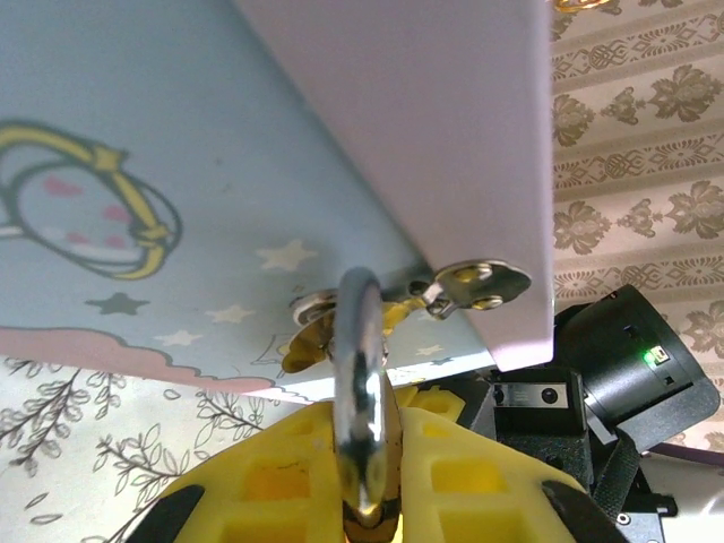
[INFO] the point at (545, 460) depth estimate: 6.5 inches.
[INFO] the point at (602, 164) depth: 21.8 inches.
[INFO] the point at (497, 376) vs the point at (270, 269) farther: The point at (497, 376).
[INFO] the point at (517, 273) distance from lens: 3.2 inches.
